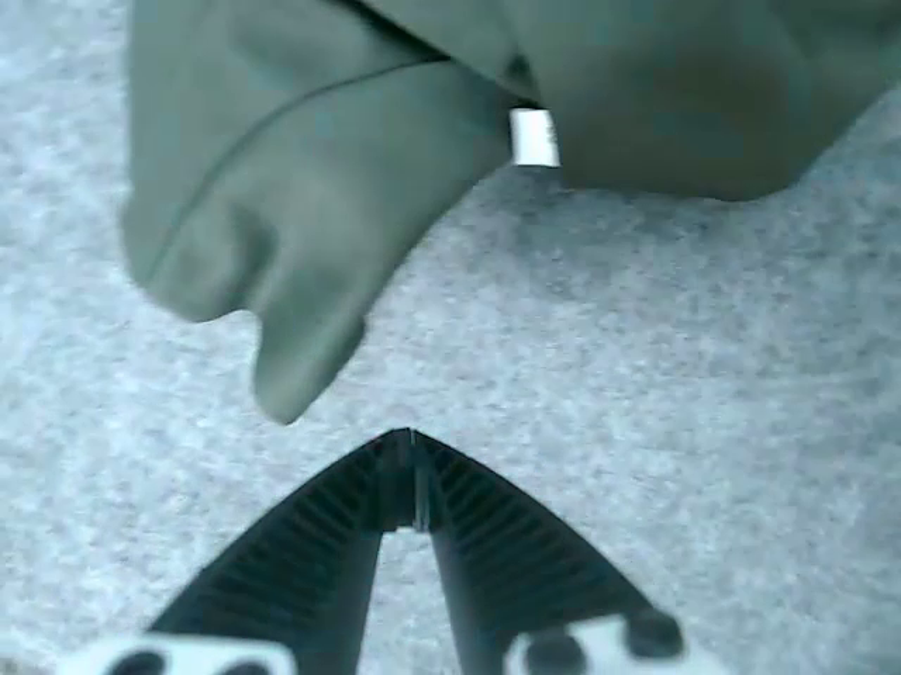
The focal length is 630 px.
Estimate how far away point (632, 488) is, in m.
0.20
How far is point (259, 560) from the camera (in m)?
0.09
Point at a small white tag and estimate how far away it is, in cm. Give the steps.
Location: (530, 125)
Edges: (532, 110), (536, 165)
Size in the image = sqrt((536 - 532)^2 + (165 - 110)^2) = 55 px
Actual size ≈ 1.2 cm
Depth = focal length * actual size / size in the image = 630 * 1.2 / 55 = 13.7 cm
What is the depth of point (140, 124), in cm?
14.5
